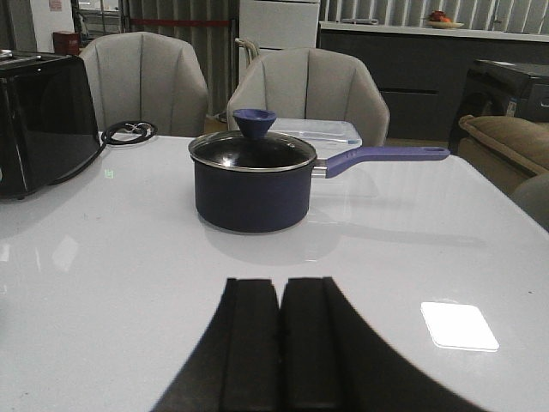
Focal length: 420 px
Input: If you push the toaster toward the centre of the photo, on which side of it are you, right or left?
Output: left
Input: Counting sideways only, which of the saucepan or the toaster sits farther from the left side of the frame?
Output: the saucepan
